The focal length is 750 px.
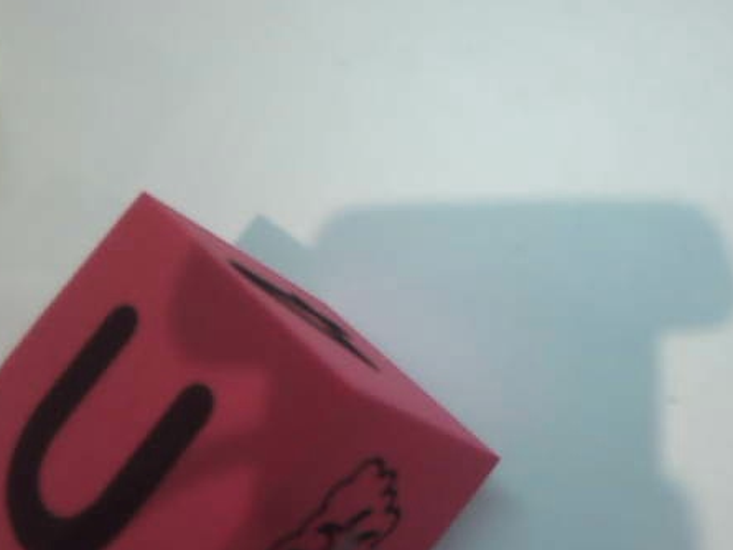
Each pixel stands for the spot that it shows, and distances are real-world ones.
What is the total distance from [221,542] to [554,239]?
8.9 cm

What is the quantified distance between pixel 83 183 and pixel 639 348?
0.125m

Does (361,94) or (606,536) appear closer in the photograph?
(606,536)

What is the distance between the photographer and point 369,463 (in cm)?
9.8

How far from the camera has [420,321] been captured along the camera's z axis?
0.150 m

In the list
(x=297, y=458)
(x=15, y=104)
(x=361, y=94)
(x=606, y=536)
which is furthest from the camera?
(x=15, y=104)

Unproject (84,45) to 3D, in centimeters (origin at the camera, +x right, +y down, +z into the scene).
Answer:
(-6.5, -5.3, 18.1)

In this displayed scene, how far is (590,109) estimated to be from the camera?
149mm

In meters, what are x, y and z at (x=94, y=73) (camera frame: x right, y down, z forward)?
(-0.062, -0.046, 0.179)

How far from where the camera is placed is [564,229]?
5.76 inches

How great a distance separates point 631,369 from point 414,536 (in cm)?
5.3

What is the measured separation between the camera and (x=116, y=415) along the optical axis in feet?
0.326

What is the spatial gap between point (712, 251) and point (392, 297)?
6.3 cm

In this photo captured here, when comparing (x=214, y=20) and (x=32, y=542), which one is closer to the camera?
(x=32, y=542)

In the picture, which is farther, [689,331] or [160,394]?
[689,331]

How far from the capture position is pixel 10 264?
0.576 ft

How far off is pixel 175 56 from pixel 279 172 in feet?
0.125

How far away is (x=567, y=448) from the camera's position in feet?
0.455

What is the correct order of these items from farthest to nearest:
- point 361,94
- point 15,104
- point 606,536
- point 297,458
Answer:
point 15,104
point 361,94
point 606,536
point 297,458

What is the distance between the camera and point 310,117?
164 mm

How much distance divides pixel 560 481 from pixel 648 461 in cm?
1.7

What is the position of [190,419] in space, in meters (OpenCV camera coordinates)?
(-0.021, 0.018, 0.094)

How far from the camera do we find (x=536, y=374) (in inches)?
5.61
